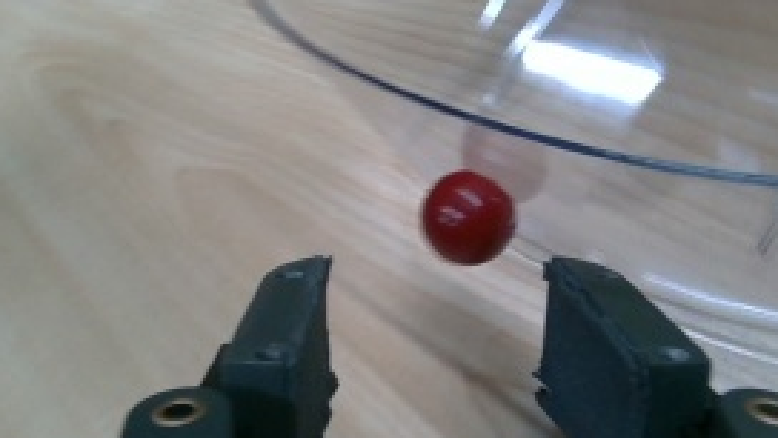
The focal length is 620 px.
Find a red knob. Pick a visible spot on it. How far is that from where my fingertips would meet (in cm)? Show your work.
Where the fingertips would meet: pixel (437, 304), depth: about 11.2 cm
Red knob: pixel (467, 216), depth: about 10.2 cm
Ahead = object depth - fingertip depth = 10.2 - 11.2 = -1.0 cm
Right of the fingertips: about 0.4 cm
Down from the fingertips: about -1.5 cm
Straight-line distance = sqrt(ahead^2 + right^2 + down^2) = sqrt((-1.0)^2 + 0.4^2 + (-1.5)^2) = 1.8 cm
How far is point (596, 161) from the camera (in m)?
0.147
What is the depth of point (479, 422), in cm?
12.3
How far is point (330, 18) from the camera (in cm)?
22.5
